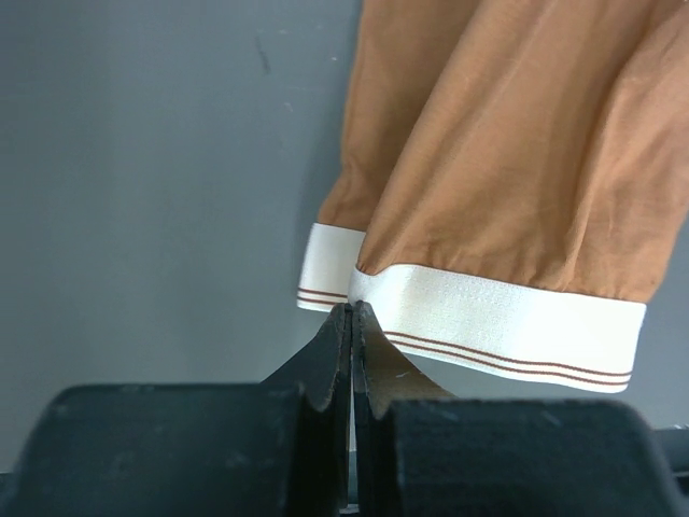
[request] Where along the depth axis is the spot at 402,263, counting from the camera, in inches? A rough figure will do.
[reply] The depth is 7 in.
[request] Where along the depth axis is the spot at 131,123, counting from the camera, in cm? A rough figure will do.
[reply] Somewhere near 16 cm.
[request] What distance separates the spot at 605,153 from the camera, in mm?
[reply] 175 mm from the camera.
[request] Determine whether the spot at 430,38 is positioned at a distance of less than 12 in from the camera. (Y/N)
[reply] Y
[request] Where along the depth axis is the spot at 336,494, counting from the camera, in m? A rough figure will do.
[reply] Looks like 0.07 m.
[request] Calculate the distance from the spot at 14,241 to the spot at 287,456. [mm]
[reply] I get 171 mm.
